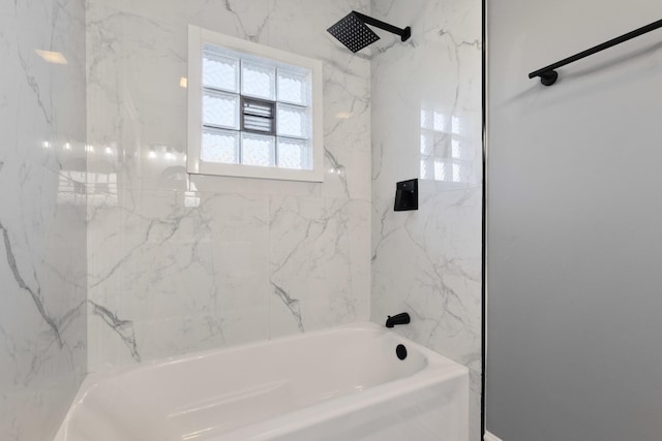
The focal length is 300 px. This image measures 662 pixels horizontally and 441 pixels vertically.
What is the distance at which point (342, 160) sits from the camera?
6.30 ft

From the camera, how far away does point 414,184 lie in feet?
5.36

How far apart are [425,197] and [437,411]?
0.98 metres

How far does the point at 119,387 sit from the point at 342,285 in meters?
1.22

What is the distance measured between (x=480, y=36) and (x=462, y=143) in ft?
1.48

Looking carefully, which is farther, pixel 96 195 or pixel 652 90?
pixel 96 195

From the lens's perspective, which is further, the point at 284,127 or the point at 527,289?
the point at 284,127

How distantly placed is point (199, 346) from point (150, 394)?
268 millimetres

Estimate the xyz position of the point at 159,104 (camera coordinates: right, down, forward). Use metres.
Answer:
(-0.84, -0.57, 1.45)

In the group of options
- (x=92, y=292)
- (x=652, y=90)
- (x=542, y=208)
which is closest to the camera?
(x=652, y=90)

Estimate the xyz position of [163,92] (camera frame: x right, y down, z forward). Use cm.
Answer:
(-82, -63, 146)

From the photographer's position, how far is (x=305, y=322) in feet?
5.93

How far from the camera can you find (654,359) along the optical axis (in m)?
0.81

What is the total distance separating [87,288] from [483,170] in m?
1.81

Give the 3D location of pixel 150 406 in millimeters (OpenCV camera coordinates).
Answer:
(-821, 847, 1354)

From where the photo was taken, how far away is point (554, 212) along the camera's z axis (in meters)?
1.03

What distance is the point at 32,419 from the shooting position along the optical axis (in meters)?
0.78

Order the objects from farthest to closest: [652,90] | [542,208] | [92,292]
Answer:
[92,292] → [542,208] → [652,90]

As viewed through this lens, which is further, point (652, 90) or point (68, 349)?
point (68, 349)

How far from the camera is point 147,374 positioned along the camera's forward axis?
1.38 m

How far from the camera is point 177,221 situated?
1.48m

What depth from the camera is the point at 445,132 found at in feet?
4.79

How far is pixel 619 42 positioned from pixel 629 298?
2.36ft
